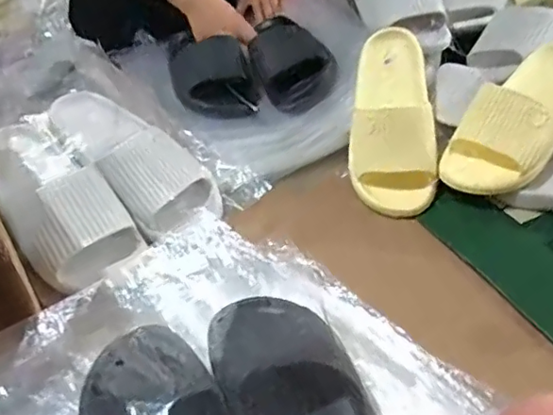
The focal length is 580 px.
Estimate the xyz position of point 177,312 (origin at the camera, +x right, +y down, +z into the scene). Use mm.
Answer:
(-100, 106, 583)

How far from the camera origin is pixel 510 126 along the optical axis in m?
0.660

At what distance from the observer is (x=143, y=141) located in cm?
70.3

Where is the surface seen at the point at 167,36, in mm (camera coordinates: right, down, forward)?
(-199, -313, 1053)

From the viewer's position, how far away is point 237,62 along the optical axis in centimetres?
89.9

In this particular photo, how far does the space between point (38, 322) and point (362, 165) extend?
41.4cm

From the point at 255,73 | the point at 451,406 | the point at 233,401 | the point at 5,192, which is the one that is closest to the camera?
the point at 233,401

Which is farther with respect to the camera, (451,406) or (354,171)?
(354,171)

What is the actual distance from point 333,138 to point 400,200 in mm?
127

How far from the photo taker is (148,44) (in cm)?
107.5

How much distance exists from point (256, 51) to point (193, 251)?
0.406 metres

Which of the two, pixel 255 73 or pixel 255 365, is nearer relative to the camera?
pixel 255 365

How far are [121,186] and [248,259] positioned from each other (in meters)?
0.184

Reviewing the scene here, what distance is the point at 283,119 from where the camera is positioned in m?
0.815

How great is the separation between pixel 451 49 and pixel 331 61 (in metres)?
0.181

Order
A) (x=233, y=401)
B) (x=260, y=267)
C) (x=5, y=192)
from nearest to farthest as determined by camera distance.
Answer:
(x=233, y=401), (x=260, y=267), (x=5, y=192)

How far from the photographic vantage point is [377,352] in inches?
20.90

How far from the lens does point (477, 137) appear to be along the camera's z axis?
677mm

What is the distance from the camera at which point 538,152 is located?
664 mm

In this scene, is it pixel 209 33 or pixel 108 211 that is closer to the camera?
pixel 108 211

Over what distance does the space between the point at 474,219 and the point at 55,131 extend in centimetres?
53.9

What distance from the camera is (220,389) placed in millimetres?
440

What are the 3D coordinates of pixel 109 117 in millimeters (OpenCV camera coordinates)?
(-226, -122, 782)
